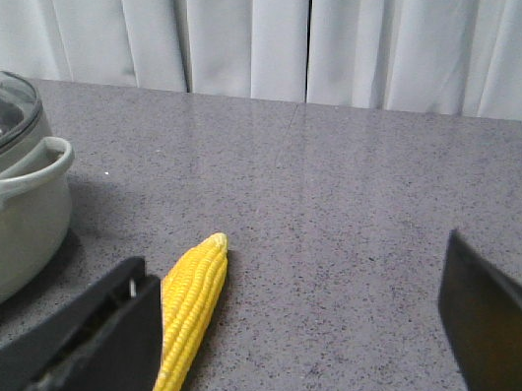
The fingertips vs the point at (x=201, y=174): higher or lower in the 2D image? lower
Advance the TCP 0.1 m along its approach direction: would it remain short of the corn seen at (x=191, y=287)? yep
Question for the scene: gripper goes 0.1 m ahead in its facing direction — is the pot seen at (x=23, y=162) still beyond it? yep
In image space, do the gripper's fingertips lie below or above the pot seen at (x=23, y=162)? below
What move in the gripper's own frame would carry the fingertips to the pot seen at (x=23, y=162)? left: 0.202 m; down: 0.061 m; forward: 0.239 m
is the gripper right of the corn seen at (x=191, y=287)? yep
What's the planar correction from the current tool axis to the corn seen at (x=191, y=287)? left: 0.077 m; down: 0.148 m
